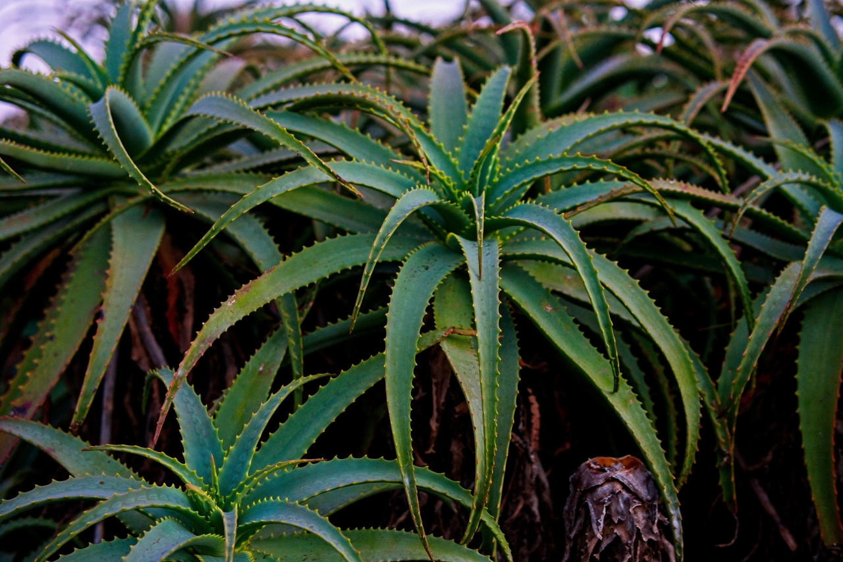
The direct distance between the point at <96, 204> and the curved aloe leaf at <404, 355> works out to 0.67 metres.
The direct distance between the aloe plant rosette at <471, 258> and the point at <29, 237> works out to 0.77 metres.
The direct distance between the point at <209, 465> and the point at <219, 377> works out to 0.36 metres.
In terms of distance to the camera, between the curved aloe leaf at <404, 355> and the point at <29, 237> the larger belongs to the point at <29, 237>.
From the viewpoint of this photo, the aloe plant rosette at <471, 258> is 1.32 metres away.
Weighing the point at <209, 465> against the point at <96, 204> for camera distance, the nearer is the point at <209, 465>.
